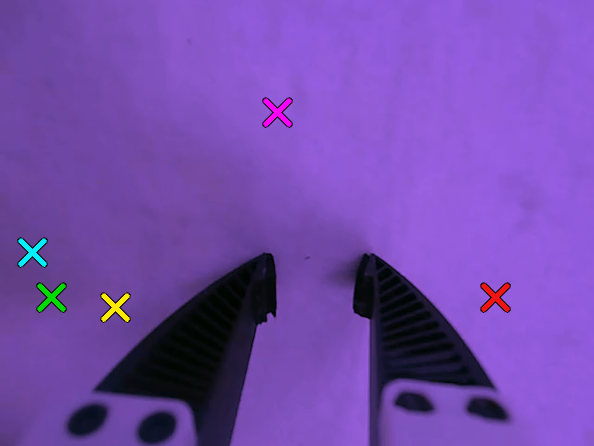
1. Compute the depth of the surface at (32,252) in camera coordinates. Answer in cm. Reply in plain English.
The camera sees the surface at (32,252) at a depth of 11.7 cm.
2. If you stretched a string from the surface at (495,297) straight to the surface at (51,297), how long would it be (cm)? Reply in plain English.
The distance of the surface at (495,297) from the surface at (51,297) is about 13.5 cm.
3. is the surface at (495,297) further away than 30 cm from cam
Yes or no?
No.
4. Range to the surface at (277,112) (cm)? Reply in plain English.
The distance between the lens and the surface at (277,112) is 11.3 cm.
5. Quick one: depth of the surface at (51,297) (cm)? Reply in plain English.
The distance between the lens and the surface at (51,297) is 12.1 cm.
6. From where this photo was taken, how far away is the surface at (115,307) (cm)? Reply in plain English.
Relative to the camera, the surface at (115,307) sits at a depth of 12.3 cm.
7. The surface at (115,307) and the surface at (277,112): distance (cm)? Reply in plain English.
The Euclidean distance from the surface at (115,307) to the surface at (277,112) measures 7.4 cm.
